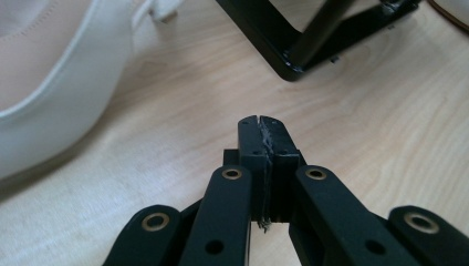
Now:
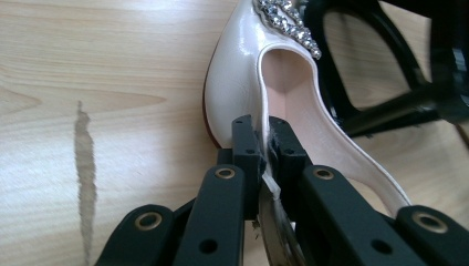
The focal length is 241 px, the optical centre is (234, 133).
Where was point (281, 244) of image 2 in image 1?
on the gripper
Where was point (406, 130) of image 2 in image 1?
[378, 36]
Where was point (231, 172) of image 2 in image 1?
on the gripper
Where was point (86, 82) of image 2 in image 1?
out of view
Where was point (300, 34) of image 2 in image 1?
out of view
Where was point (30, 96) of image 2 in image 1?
out of view
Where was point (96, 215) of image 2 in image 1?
out of view
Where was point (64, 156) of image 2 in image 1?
out of view
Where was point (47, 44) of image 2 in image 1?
out of view
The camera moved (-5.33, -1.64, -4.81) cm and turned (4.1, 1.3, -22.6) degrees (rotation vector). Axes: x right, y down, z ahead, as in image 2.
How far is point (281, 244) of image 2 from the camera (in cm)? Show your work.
Match in image 1: it moves with the camera, so can't triangulate
Depth by eye ≈ 7.8 cm
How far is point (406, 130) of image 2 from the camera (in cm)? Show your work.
Match in image 1: (378, 36)
Lens distortion: small
Without the rotation = (378, 36) rotated by (-4.1, -1.3, 22.6) degrees = (390, 115)
Shift in x = 390 - 406 = -16 px
Pixels from centre = 390 - 234 = 156 px
Depth = (focal length × move right - pixels from centre × move ahead) / shift = (241 × (-5.33) - 156 × (-4.81)) / (-16) = (-1284.53 - (-750.36)) / (-16) = -534.17 / (-16) = 33.4 cm
